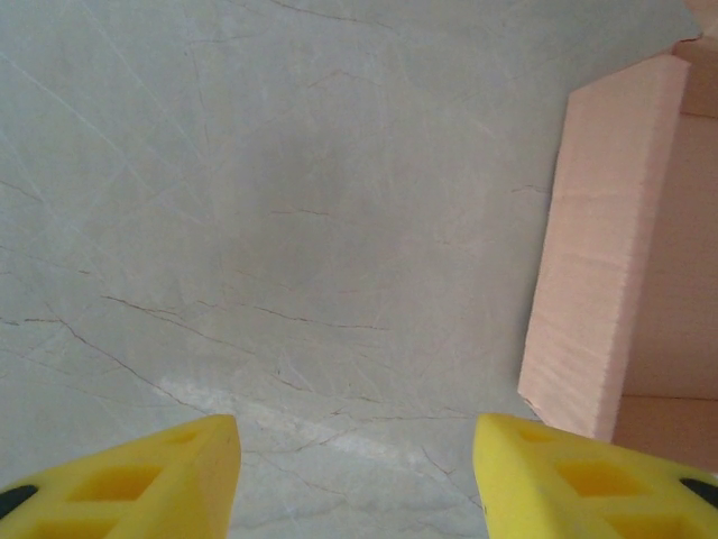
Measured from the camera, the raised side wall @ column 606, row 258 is 4.4 in away.
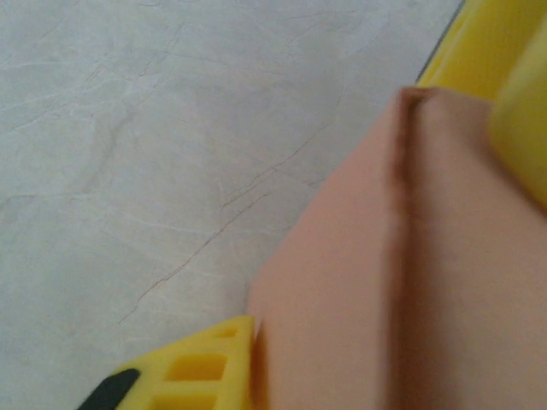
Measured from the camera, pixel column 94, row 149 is 5.1 in away.
